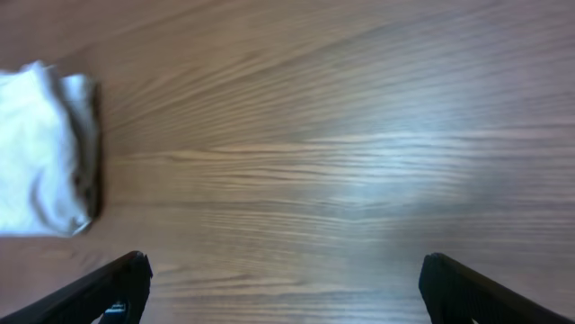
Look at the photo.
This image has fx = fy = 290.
whats closer to the camera the cream cloth at (44, 152) or the point at (352, 168)
Answer in a sentence. Between the point at (352, 168) and the cream cloth at (44, 152), the nearer to the camera turns out to be the point at (352, 168).
whats closer to the camera the point at (515, 81) or the point at (151, 35)
Answer in a sentence. Between the point at (151, 35) and the point at (515, 81), the nearer to the camera turns out to be the point at (515, 81).
whats closer to the camera the point at (220, 148) or the point at (317, 169)
Answer in a sentence. Between the point at (317, 169) and the point at (220, 148), the nearer to the camera turns out to be the point at (317, 169).
whats closer to the camera the point at (346, 238) or the point at (199, 168)
Answer in a sentence. Between the point at (199, 168) and the point at (346, 238), the nearer to the camera turns out to be the point at (346, 238).
